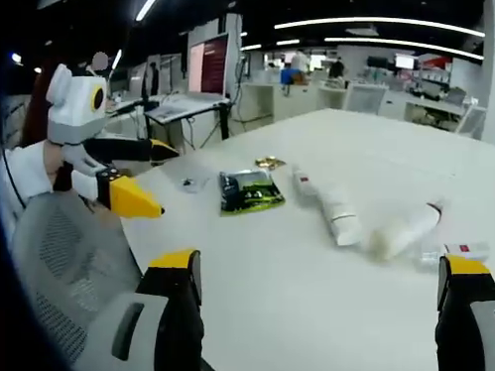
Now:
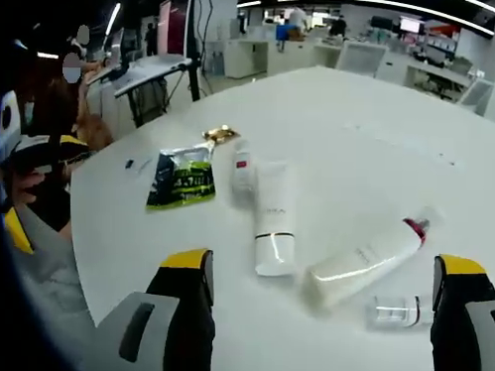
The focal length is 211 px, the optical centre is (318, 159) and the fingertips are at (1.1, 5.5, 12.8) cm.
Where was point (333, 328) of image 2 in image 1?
[392, 271]
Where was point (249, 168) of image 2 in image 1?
[310, 181]
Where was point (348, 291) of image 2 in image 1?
[400, 246]
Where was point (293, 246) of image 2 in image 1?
[359, 222]
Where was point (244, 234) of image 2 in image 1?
[317, 224]
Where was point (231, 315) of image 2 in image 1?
[322, 274]
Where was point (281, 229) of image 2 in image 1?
[348, 213]
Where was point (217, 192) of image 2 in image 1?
[286, 200]
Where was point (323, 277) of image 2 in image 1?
[386, 232]
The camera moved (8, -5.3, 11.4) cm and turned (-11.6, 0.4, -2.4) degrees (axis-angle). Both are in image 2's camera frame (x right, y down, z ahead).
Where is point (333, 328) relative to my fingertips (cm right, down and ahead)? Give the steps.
Match in image 1: (392, 271)
Lens distortion: too large to triangulate
Depth ≈ 14.7 cm
Right of the camera ≈ 1.4 cm
Down from the camera ≈ 15.5 cm
From the fingertips = (right, down, depth) - fingertips = (1.4, 15.5, 14.7) - (1.1, 5.5, 12.8) = (0.3, 10.0, 1.9) cm
If I closed now, would that point be between the fingertips? no
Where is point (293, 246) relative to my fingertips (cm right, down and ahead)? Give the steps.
Match in image 1: (359, 222)
Lens distortion: small
Without the rotation = (359, 222) rotated by (11.6, -0.4, 2.4) degrees = (354, 179)
Disparity in y = 179 - 246 = -67 px
Pixels from centre = 179 - 159 = 20 px
Depth = (focal length · move down - pixels from centre · move ahead) / disparity = (211 · (-5.3) - 20 · 11.4) / (-67) = (-1118.3 - 228) / (-67) = -1346.3 / (-67) = 20.1 cm
Right of the camera ≈ -2.6 cm
Down from the camera ≈ 8.9 cm
From the fingertips = (right, down, depth) - fingertips = (-2.6, 8.9, 20.1) - (1.1, 5.5, 12.8) = (-3.7, 3.4, 7.3) cm
If I closed now, would that point be between the fingertips? no
